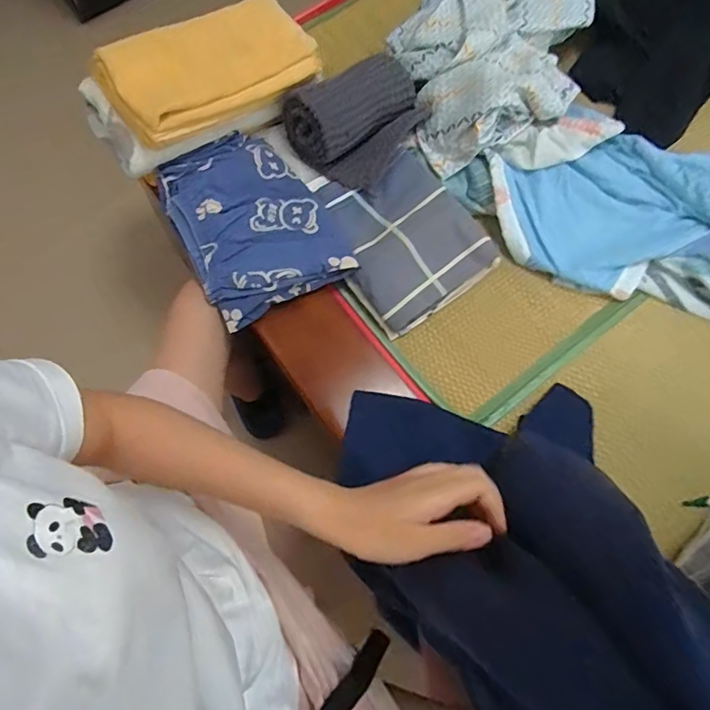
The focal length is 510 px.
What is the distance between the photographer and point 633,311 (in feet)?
2.560

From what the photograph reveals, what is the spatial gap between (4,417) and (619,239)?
79.8 cm

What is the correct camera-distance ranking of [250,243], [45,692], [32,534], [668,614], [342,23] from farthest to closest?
[342,23] → [250,243] → [668,614] → [32,534] → [45,692]

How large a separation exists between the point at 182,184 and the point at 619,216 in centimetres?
64.0

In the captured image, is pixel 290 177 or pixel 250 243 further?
pixel 290 177

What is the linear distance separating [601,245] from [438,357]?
29.0 cm

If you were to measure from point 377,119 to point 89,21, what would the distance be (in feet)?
4.043

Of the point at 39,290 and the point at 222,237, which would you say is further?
the point at 39,290

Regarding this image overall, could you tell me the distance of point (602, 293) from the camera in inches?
30.80

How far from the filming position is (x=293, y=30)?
0.715m

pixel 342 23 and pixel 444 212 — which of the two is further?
pixel 342 23

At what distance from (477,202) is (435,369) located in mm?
266

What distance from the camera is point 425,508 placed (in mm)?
381

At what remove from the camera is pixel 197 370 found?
2.341 feet

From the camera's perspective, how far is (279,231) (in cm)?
69.6

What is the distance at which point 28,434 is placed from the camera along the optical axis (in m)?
0.295

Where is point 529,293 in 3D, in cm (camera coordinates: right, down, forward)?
(25.2, -9.6, 78.9)

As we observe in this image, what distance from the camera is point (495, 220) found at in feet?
2.651

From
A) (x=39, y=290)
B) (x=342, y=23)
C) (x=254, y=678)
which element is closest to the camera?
(x=254, y=678)

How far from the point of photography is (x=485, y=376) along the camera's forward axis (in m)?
0.746

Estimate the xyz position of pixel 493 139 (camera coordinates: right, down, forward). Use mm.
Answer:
(198, -319, 755)

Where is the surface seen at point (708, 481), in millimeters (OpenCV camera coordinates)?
(432, 149, 715)

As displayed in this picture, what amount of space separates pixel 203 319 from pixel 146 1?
1.446 m
